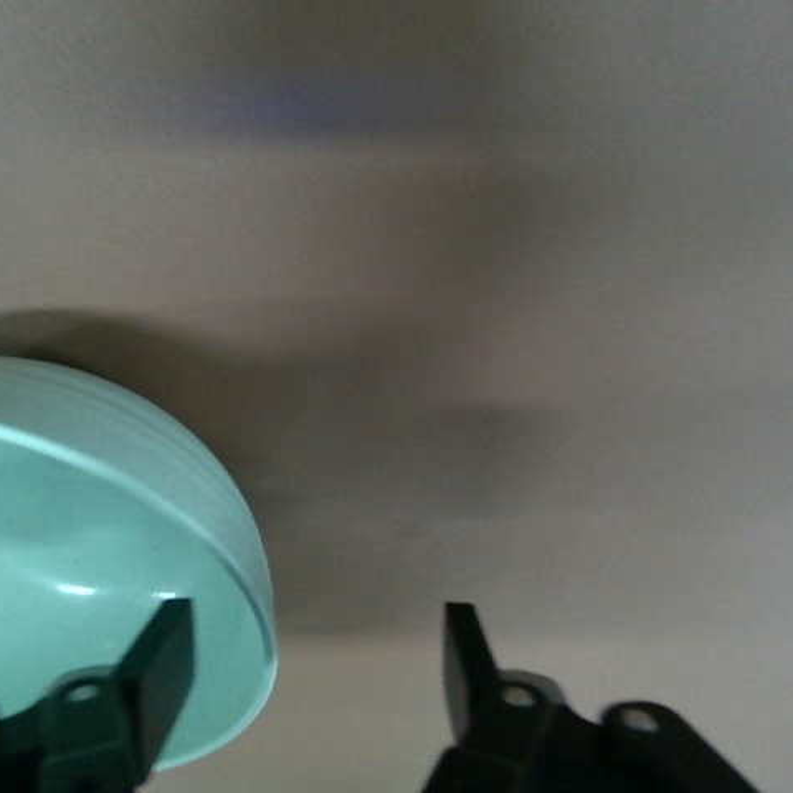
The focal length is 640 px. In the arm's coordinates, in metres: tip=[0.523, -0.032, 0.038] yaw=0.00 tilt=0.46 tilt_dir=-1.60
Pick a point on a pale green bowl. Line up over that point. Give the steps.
Pale green bowl: at (20, 504)
Where the gripper would land: (330, 511)
Offset right in the image ≈ -0.091 m
Offset up in the image ≈ 0.011 m
Image right, in the arm's axes = (cos(yaw), sin(yaw)) = (cos(0.00), sin(0.00)) = (1.000, 0.000)
Image up, in the arm's axes = (-sin(yaw), cos(yaw)) = (0.000, 1.000)
Move = offset right * image right + offset up * image up = -0.091 * (1.000, 0.000) + 0.011 * (0.000, 1.000) = (-0.091, 0.011) m
Goal = tip + move = (0.523, -0.032) + (-0.091, 0.011) = (0.432, -0.021) m
Length of the move = sqrt((-0.091)^2 + 0.011^2) = 0.092 m
Lined up before the move (within 0.02 m)? 0.092 >= 0.02, so no
